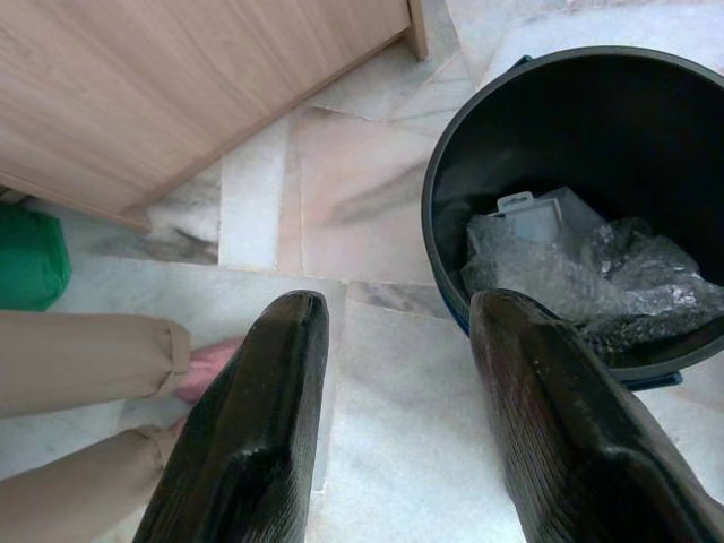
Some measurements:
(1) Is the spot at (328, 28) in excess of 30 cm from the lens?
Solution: yep
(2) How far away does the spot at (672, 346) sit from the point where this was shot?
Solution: That's 39.5 cm.
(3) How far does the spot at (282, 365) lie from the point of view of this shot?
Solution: I'd say 6.8 cm.
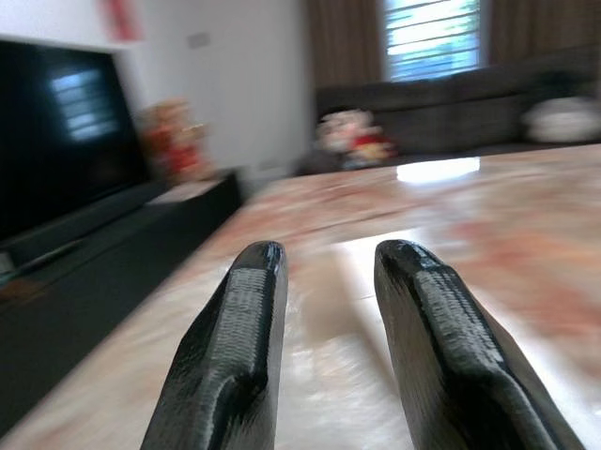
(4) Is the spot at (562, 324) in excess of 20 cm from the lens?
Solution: yep
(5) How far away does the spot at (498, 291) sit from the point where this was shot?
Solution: That's 34.7 cm.
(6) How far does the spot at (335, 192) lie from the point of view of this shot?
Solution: I'd say 79.3 cm.
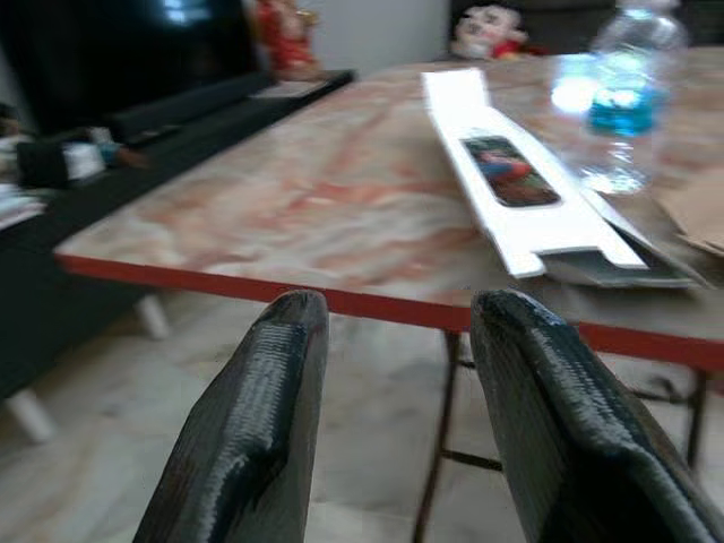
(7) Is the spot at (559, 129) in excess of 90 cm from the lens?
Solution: nope
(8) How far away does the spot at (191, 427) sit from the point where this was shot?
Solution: That's 6.0 cm.
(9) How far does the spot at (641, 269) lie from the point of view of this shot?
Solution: I'd say 22.7 cm.
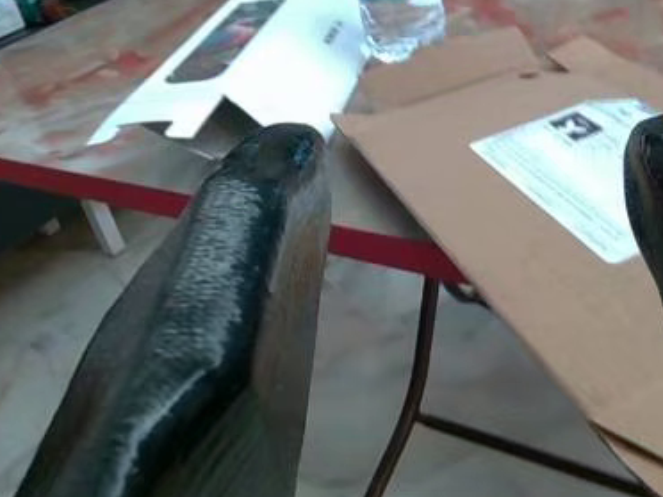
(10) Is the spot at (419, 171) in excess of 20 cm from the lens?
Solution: yep
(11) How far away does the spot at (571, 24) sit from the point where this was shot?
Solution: That's 44.6 cm.
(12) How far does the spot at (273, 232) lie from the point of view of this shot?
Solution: I'd say 6.7 cm.
